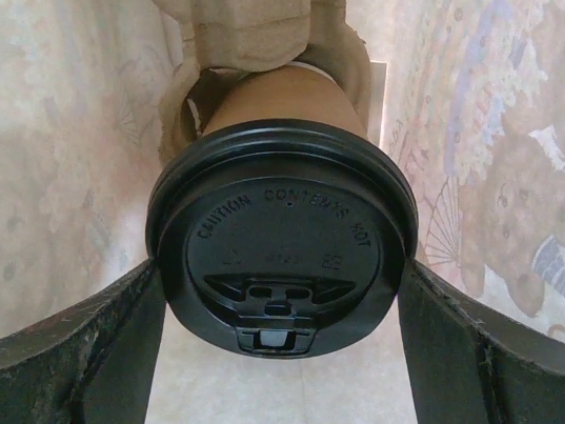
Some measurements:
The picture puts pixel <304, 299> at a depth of 15 cm.
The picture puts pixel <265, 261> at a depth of 14 cm.
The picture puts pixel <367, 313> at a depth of 15 cm.
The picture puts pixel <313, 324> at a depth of 15 cm.
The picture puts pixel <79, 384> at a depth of 8 cm.
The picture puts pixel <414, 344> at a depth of 13 cm.
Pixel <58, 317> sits 10 cm from the camera.
